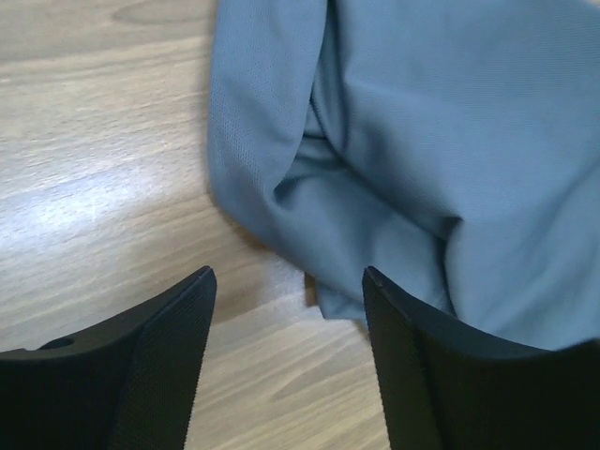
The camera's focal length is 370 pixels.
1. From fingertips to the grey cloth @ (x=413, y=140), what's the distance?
3.6 inches
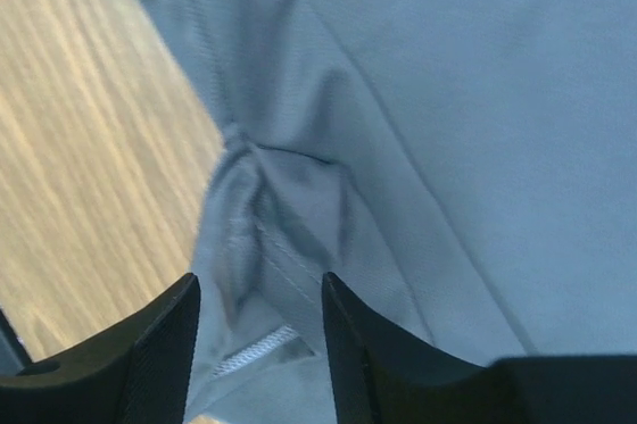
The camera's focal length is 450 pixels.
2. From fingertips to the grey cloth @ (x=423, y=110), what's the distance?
3.1 inches
